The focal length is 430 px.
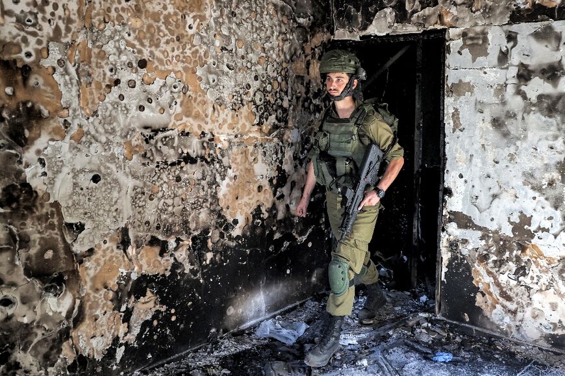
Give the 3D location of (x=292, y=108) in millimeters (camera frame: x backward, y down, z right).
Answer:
(-2938, -545, 69)

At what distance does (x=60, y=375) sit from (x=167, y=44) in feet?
5.51

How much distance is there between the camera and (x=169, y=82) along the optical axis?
2213 millimetres

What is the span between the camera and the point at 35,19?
5.73 feet

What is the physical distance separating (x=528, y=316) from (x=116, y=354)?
93.2 inches

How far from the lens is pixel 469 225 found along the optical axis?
107 inches

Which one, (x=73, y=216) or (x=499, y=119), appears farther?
(x=499, y=119)

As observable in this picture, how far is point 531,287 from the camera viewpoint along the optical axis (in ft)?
8.35

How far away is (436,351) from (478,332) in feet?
1.18

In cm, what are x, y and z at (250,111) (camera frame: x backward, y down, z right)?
(-265, -47, -20)

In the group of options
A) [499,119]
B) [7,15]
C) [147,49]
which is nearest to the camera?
[7,15]

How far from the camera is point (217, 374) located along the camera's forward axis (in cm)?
235

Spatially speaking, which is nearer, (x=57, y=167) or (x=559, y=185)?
(x=57, y=167)

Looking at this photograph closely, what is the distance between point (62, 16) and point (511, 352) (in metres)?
2.95

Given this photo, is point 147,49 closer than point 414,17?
Yes

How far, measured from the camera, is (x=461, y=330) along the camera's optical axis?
2781 millimetres

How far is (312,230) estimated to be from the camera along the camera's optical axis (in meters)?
3.23

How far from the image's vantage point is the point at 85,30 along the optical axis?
189 centimetres

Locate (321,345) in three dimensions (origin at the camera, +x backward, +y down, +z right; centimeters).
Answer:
(-249, 92, 23)

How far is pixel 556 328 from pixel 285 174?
1.89 m

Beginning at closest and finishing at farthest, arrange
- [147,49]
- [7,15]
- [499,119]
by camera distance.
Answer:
[7,15]
[147,49]
[499,119]

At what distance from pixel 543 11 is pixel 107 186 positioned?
2.46 metres

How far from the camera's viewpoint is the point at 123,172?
82.7 inches
